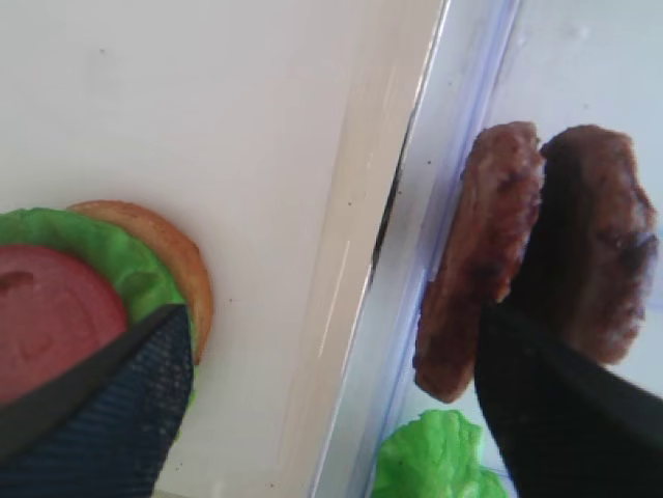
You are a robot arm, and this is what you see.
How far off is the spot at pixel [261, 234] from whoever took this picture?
around 21.9 centimeters
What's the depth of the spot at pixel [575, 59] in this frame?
around 19.8 centimeters
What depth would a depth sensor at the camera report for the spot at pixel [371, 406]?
around 23.3 centimeters
